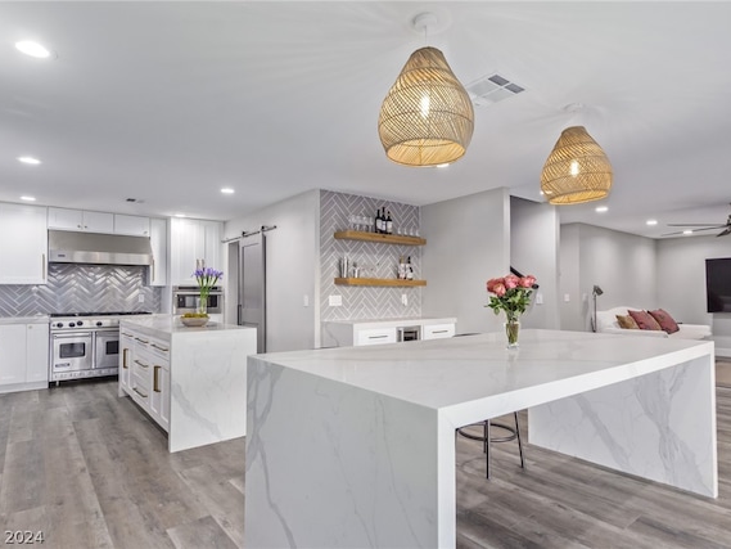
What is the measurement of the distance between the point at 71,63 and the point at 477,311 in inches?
160

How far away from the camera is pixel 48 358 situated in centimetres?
548

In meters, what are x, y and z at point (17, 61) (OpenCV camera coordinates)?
(-1.65, -1.01, 2.13)

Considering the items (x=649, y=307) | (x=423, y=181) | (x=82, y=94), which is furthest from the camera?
(x=649, y=307)

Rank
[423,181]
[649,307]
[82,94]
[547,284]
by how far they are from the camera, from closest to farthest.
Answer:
[82,94] → [423,181] → [547,284] → [649,307]

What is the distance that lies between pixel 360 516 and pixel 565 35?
205 centimetres

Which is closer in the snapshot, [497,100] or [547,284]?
[497,100]

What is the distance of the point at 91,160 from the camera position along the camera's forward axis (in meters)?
3.67

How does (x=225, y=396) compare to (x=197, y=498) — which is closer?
(x=197, y=498)

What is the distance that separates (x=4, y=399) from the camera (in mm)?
4941

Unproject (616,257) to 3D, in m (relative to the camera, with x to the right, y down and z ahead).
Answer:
(4.58, -0.31, 7.97)

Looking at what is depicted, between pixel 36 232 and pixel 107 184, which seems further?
pixel 36 232

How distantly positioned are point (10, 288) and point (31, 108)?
4231 mm

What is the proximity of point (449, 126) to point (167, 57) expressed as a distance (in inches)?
55.6

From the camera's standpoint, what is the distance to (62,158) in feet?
12.0

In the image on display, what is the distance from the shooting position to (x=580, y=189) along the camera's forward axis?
232cm

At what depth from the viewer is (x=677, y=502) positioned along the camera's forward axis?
2.46m

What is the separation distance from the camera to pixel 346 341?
173 inches

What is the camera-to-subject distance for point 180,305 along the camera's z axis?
6.49 m

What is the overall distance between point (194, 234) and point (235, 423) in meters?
3.85

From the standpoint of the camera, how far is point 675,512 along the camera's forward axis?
7.70ft

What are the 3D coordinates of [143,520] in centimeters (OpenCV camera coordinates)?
(-114, 126, 230)

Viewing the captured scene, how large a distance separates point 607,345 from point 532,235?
336 cm
